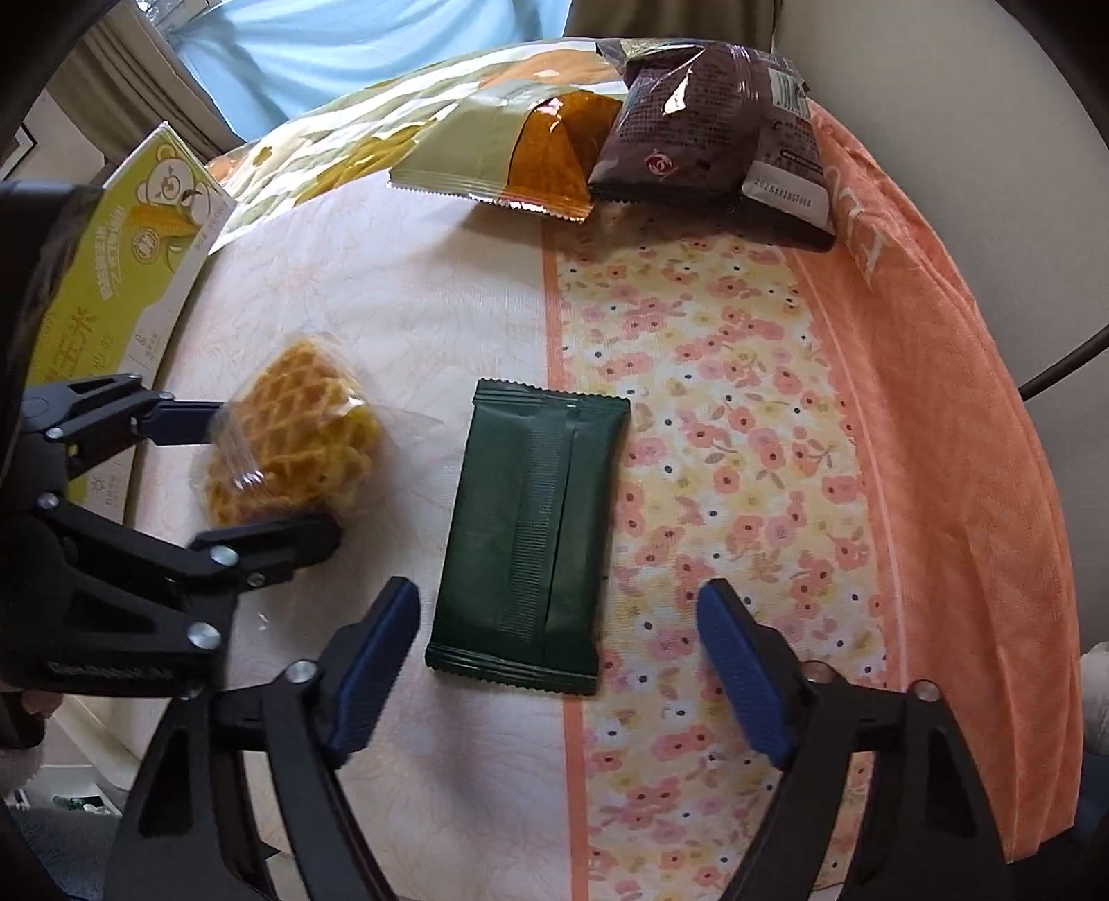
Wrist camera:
Question: Wider than 10 centimetres? I mean the dark green packet located at (534, 534).
Answer: No.

Question: Checking: how far is the dark green packet located at (534, 534) from my camera right now?
Answer: Roughly 12.6 centimetres.

Question: Tell me how far it is between the dark green packet located at (534, 534) and the dark brown packet located at (701, 125).
Answer: Roughly 16.7 centimetres.

